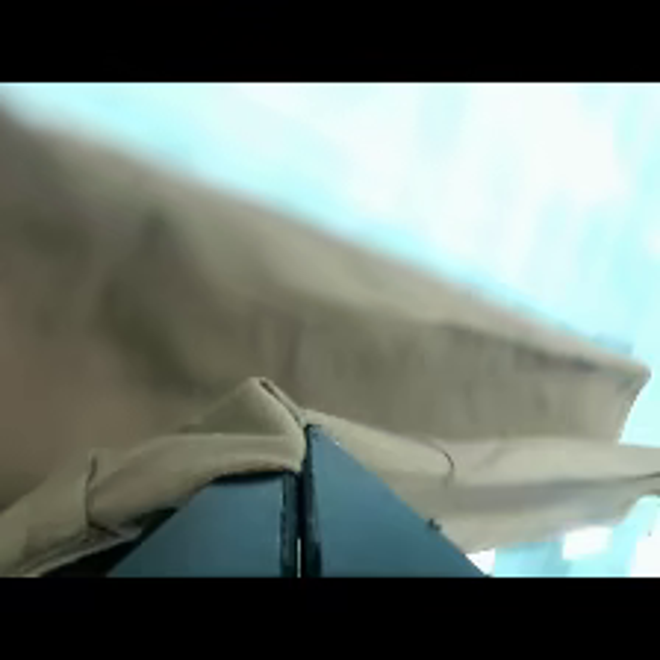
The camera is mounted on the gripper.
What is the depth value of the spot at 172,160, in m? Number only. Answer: 0.249
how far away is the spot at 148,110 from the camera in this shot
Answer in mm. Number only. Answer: 239
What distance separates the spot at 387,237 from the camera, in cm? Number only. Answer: 34.8
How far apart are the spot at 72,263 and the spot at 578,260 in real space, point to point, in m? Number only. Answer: 0.406
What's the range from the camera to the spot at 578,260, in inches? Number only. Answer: 20.6
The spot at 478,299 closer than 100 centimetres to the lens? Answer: yes
